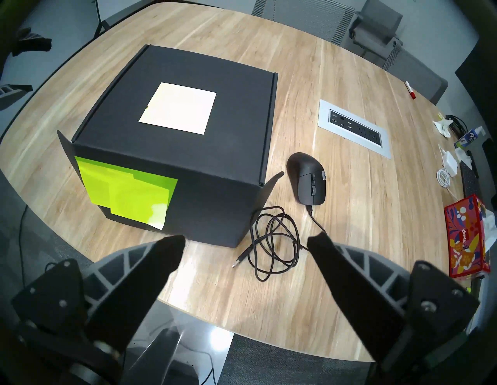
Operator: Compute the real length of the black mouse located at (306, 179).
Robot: 4.5 in
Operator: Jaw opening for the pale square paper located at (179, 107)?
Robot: 3.0 in
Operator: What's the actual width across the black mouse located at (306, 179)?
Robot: 2.7 in
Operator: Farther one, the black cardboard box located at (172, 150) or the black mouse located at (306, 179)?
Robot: the black mouse
